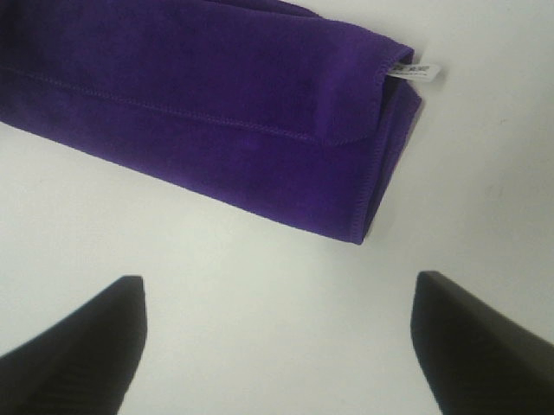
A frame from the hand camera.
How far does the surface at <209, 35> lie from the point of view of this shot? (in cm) 26.9 centimeters
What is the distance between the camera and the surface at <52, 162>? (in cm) 31.2 centimeters
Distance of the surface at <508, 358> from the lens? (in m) 0.076 meters
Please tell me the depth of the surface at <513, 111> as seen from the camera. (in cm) 25.4 centimeters
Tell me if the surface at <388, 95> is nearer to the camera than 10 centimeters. no
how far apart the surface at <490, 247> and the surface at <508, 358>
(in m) 0.205 meters
